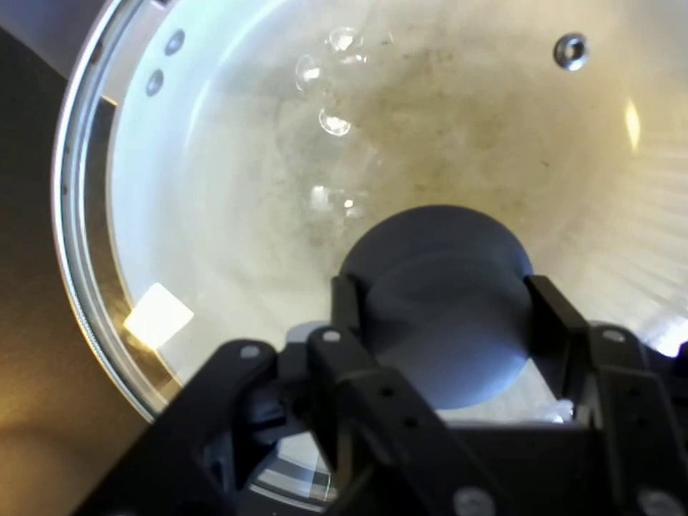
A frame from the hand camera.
How far back from the lens is the point at (481,266), in centimetres? Answer: The point at (481,266) lies at roughly 15.4 cm from the camera.
How far does the camera sit from the point at (362,380), in centimetres? Answer: Seen from the camera, the point at (362,380) lies at a depth of 9.9 cm.
How much is the distance from the point at (481,266) to the point at (362,380), in centimetres? Answer: As the crow flies, the point at (481,266) to the point at (362,380) is 6.9 cm.
If I'm looking through this camera, how far away is the point at (3,484), in centimetres? Answer: The distance between the lens and the point at (3,484) is 37.4 cm.
